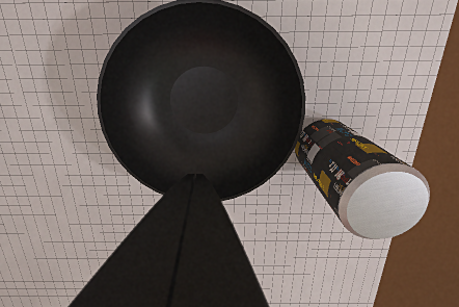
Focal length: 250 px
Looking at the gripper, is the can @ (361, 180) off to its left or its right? right
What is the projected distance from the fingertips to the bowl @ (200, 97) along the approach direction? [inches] 6.6
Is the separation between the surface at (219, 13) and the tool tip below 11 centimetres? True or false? False
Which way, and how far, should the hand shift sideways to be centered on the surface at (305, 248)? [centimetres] 13.5 to the right
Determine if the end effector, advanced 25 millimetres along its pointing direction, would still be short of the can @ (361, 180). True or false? True
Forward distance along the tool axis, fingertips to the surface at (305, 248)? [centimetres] 16.9
